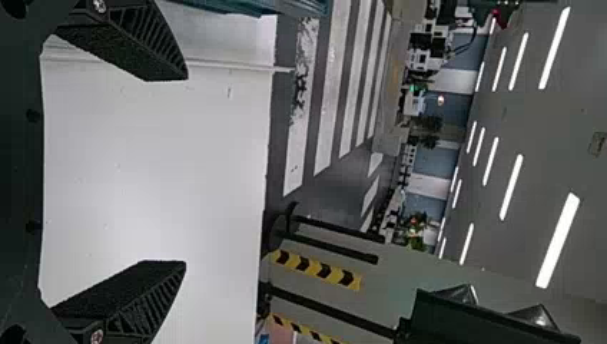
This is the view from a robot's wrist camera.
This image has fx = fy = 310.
Between the surface at (209,232) and the surface at (342,191), how far is it? A rough figure will do.
Answer: ~4.41 m
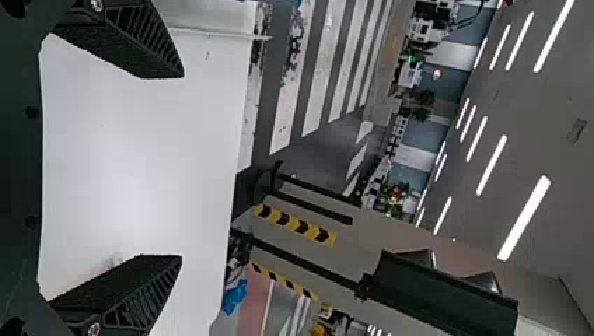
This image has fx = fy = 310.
Between the surface at (234,252) and the surface at (376,276), how far is it? A rough figure will do.
Answer: ~1.37 m
